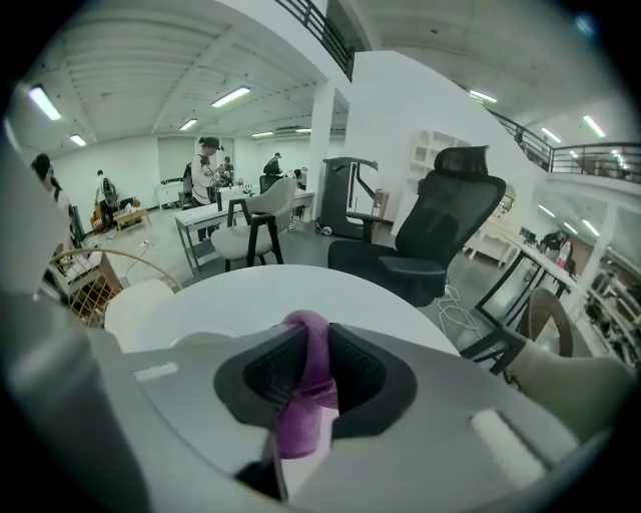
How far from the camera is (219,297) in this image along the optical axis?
221 mm

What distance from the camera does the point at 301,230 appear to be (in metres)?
2.208

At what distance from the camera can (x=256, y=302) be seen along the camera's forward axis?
8.90 inches

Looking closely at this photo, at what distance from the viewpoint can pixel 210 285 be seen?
0.238m

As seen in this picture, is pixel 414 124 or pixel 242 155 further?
pixel 242 155

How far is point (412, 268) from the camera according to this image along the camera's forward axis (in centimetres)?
40.7

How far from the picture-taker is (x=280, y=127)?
3.879 metres

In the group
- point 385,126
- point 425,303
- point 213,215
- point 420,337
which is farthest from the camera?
point 385,126

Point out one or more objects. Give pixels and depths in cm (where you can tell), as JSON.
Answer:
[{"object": "black office chair", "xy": [441, 231], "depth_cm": 58.4}, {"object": "cloth", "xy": [303, 392]}]

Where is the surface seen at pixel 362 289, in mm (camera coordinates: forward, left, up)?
(271, -77, -72)

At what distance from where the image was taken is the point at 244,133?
13.347ft

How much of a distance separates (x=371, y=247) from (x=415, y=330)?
30.06 inches

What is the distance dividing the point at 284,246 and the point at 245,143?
4.745 metres

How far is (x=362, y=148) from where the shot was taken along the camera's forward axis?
2462mm

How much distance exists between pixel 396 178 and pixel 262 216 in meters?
2.594

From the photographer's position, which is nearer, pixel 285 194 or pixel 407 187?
pixel 285 194

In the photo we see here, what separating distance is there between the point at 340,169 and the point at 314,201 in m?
0.825

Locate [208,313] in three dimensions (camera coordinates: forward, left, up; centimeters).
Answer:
(19.1, 17.1, -9.6)
